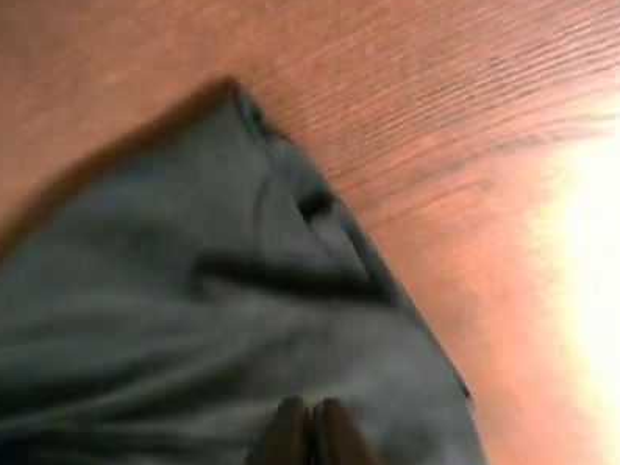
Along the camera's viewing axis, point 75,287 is 21.8 centimeters out.
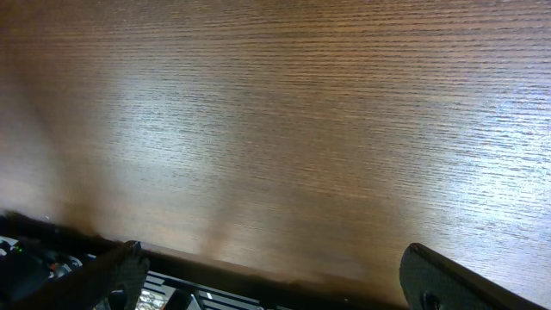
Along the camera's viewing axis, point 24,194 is 37.2 centimeters out.
